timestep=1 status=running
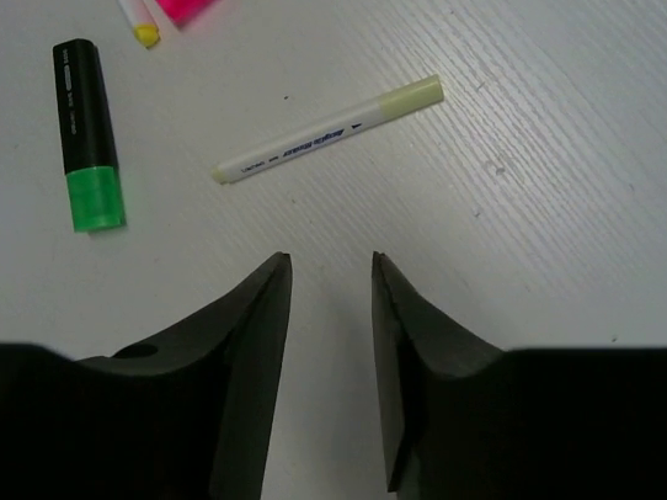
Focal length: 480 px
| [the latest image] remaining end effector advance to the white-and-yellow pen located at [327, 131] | 9.8 centimeters. |
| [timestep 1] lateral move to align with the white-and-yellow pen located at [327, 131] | Left by 0.6 centimeters. |
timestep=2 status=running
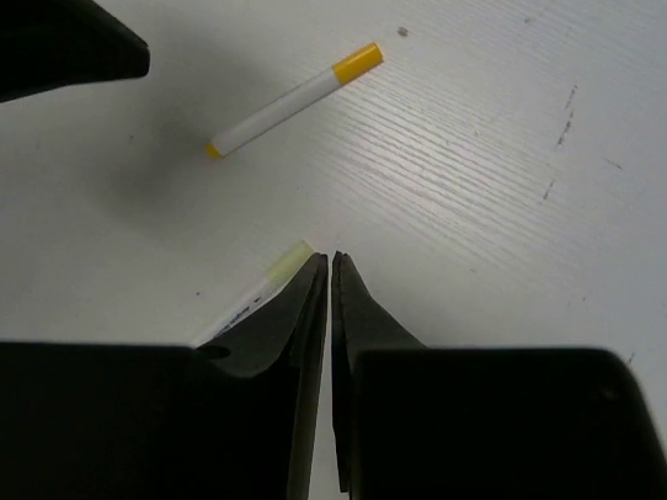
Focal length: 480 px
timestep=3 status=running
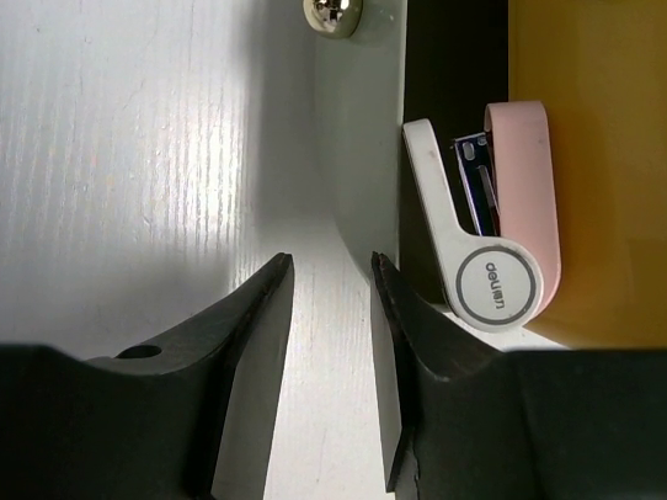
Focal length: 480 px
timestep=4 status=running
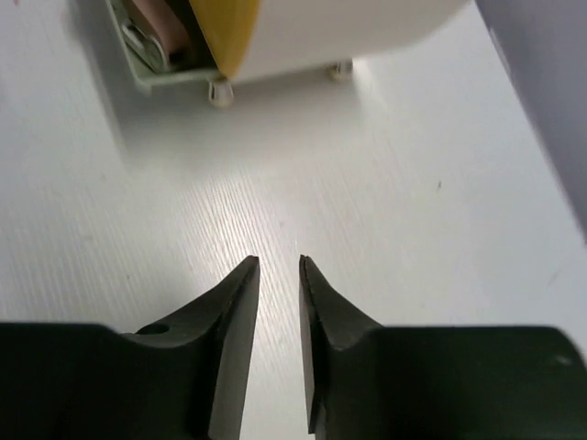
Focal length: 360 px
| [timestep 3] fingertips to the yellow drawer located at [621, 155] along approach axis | 1.0 centimeters. |
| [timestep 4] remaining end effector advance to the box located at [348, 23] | 14.7 centimeters. |
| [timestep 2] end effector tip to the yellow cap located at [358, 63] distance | 17.7 centimeters. |
